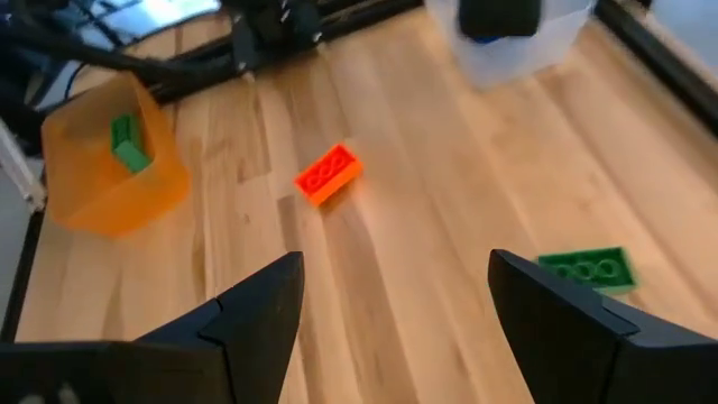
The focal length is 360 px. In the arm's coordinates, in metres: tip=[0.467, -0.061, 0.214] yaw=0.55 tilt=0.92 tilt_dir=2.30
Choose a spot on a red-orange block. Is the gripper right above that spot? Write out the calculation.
Red-orange block: pixel (334, 170)
Going straight down, the gripper lands at: (444, 361)
Error right in the image ≈ -0.089 m
Error up in the image ≈ 0.180 m
Image right, in the arm's axes = (cos(yaw), sin(yaw)) = (cos(0.55), sin(0.55)) = (0.853, 0.523)
Image up, in the arm's axes = (-sin(yaw), cos(yaw)) = (-0.523, 0.853)
Move = error right * image right + error up * image up = -0.089 * (0.853, 0.523) + 0.180 * (-0.523, 0.853) = (-0.170, 0.107) m
New position = tip + move = (0.467, -0.061) + (-0.170, 0.107) = (0.297, 0.046) m
Length of the move = sqrt((-0.170)^2 + 0.107^2) = 0.201 m
Lined up (within 0.02 m)? 0.201 >= 0.02, so no
